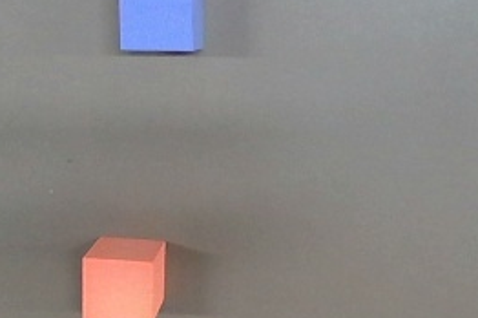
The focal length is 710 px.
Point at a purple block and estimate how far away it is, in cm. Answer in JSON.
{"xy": [159, 11], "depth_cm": 57.0}
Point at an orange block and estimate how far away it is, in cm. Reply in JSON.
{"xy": [123, 282], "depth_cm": 61.3}
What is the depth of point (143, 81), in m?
0.64
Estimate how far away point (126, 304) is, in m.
0.62
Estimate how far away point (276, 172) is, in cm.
65.4
